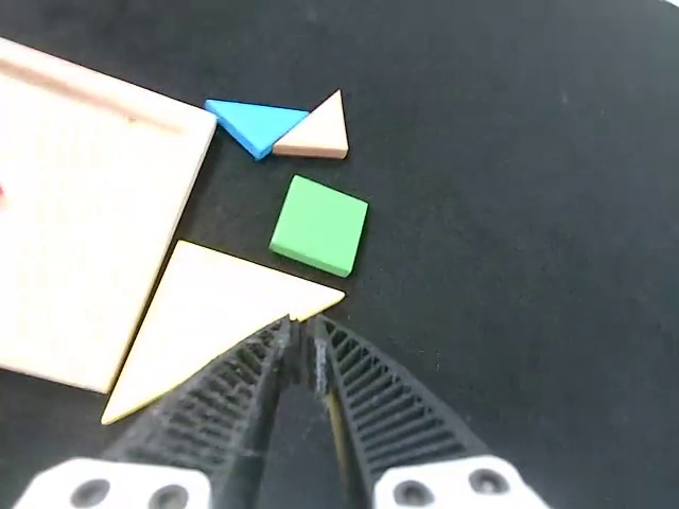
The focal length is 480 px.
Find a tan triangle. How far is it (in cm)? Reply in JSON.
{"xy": [319, 133], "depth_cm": 21.3}
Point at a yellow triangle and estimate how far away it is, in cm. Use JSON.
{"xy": [211, 312], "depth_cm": 18.1}
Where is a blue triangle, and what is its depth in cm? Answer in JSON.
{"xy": [254, 121], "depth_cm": 20.7}
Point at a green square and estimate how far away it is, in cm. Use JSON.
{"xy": [319, 225], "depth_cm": 19.5}
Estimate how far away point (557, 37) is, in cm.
29.1
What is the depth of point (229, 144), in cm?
20.9
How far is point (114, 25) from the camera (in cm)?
21.5
